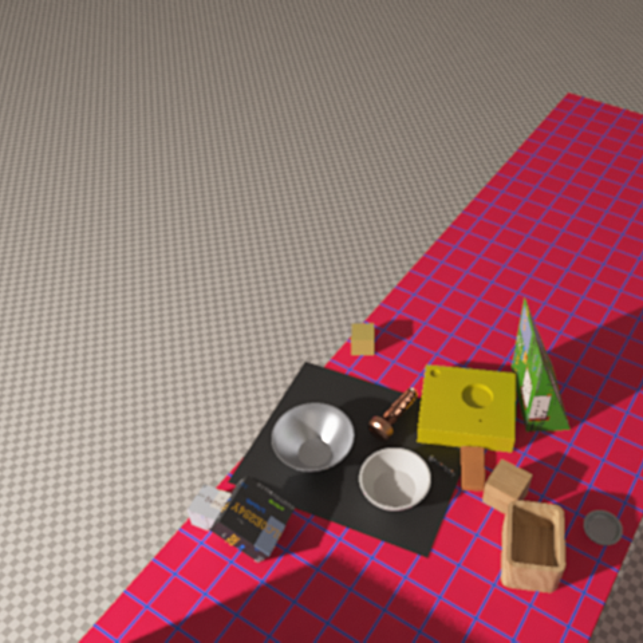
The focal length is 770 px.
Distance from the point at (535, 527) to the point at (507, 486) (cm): 6.9
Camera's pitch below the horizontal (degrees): 46
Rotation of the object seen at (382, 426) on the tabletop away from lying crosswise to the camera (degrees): 51
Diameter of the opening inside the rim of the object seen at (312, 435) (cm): 11.6
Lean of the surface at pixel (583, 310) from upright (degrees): 90
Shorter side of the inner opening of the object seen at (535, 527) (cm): 6.2
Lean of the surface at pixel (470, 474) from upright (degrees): 90
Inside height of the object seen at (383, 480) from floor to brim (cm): 2.7
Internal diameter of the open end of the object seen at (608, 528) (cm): 4.5
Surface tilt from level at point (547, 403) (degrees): 90
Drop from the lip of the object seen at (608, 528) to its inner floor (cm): 0.8
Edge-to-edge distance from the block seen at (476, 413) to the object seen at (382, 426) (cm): 0.7
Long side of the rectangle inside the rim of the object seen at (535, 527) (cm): 8.4
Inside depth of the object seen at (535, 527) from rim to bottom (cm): 5.2
